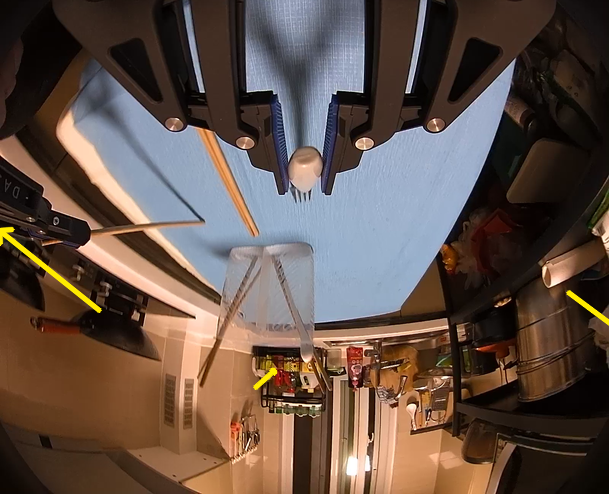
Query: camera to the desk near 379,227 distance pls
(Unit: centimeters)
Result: 32.1
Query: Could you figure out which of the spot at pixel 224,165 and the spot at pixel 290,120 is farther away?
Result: spot at pixel 224,165
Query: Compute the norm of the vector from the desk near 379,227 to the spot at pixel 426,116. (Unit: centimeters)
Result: 26.9
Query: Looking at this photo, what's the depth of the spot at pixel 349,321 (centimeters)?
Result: 94.1
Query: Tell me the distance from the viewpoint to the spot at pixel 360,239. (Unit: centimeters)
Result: 35.1
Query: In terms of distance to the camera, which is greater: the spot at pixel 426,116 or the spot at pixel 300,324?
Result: spot at pixel 300,324
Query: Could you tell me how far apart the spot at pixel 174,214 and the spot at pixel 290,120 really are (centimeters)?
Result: 22.0
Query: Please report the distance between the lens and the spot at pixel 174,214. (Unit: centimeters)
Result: 30.0
